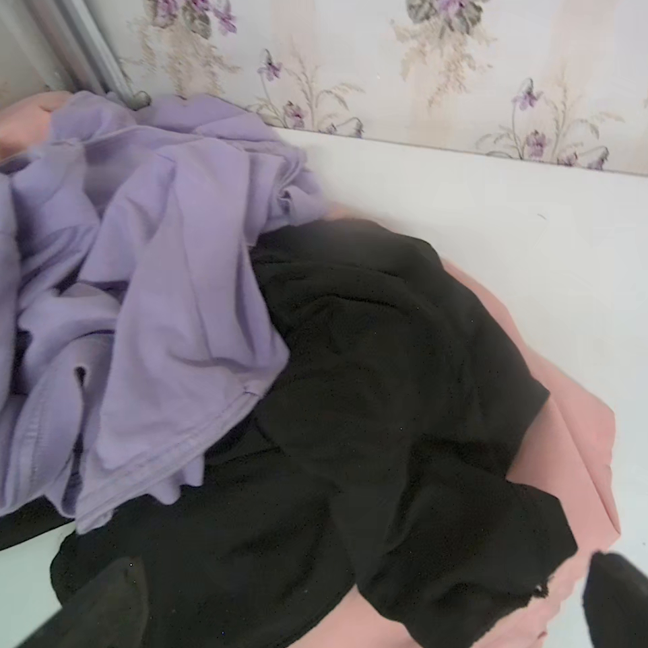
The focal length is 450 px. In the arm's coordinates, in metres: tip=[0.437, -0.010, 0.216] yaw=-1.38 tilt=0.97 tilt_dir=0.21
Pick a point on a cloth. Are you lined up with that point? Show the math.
Cloth: at (141, 201)
Spot straight below the gripper: (374, 588)
Error right in the picture ≈ -0.139 m
Error up in the picture ≈ 0.196 m
Picture right, in the arm's axes = (cos(yaw), sin(yaw)) = (cos(-1.38), sin(-1.38)) = (0.190, -0.982)
Picture up, in the arm's axes = (-sin(yaw), cos(yaw)) = (0.982, 0.190)
Move = error right × picture right + error up × picture up = -0.139 × (0.190, -0.982) + 0.196 × (0.982, 0.190) = (0.166, 0.174) m
Target = tip + move = (0.437, -0.010) + (0.166, 0.174) = (0.603, 0.164) m
Length of the move = √(0.166² + 0.174²) = 0.240 m
Lined up (within 0.02 m)? 0.240 ≥ 0.02, so no
